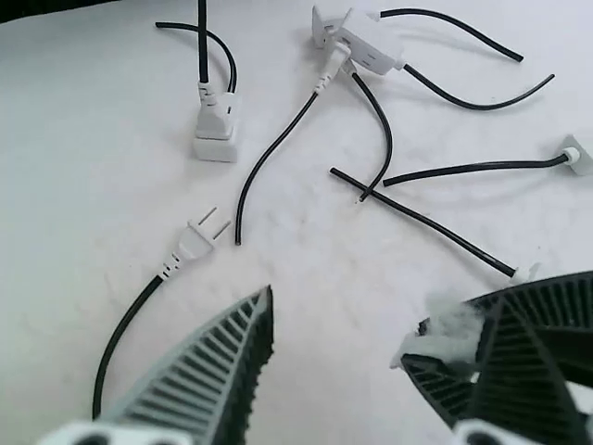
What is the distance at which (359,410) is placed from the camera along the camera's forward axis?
219 millimetres

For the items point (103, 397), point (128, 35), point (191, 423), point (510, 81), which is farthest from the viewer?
point (128, 35)

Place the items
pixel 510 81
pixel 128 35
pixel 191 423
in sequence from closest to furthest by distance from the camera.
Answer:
pixel 191 423 < pixel 510 81 < pixel 128 35

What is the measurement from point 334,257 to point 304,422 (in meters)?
0.10

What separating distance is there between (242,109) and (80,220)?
14.4 centimetres

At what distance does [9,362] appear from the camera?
0.24 meters

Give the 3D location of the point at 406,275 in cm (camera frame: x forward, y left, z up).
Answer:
(25.3, -6.5, -3.1)

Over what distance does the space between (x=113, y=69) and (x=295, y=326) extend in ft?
0.92

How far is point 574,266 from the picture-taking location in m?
0.25

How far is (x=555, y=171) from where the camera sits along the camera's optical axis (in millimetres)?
281

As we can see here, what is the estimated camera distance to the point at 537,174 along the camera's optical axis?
281 millimetres

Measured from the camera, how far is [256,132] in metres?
0.32

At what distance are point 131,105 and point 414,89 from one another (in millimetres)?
228

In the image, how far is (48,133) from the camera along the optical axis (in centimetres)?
33.4

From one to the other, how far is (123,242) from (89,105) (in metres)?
0.14

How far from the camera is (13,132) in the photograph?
0.34 metres

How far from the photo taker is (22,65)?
378mm

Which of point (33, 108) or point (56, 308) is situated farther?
point (33, 108)

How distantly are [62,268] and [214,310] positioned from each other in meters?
0.11

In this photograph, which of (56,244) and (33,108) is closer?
(56,244)

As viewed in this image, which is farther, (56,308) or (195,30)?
(195,30)

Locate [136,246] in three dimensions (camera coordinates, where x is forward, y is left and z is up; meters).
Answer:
(0.275, 0.106, -0.014)

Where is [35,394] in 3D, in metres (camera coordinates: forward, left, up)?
(0.231, 0.145, -0.094)
